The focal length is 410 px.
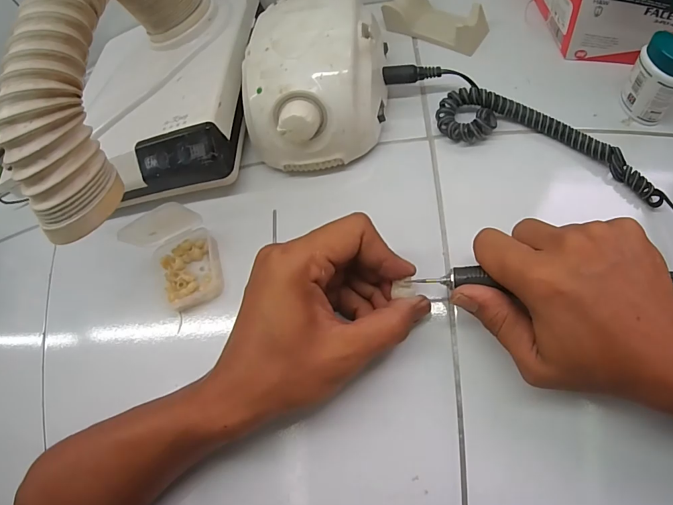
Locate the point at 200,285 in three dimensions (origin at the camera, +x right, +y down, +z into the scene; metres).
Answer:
(-0.107, 0.024, 0.310)

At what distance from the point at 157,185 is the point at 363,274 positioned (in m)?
0.182

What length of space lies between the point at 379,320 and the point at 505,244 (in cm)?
8.4

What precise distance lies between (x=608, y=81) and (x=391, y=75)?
0.202m

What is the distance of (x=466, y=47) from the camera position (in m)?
0.328

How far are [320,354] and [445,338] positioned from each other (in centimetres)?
9.3

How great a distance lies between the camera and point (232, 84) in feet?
1.003

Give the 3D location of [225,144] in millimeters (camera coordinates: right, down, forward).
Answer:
(-85, -83, 298)

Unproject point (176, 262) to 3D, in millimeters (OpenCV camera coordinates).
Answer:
(-131, 6, 318)

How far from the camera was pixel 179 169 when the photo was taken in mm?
298

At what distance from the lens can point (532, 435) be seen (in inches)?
8.86

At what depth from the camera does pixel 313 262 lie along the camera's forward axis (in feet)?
0.714

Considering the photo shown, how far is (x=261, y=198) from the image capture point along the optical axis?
0.333 m

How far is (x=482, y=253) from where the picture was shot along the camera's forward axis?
0.756ft

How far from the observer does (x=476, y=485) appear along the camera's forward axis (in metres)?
0.222

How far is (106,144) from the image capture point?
0.998 feet

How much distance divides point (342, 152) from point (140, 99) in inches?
7.27

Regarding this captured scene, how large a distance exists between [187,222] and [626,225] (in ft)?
0.995
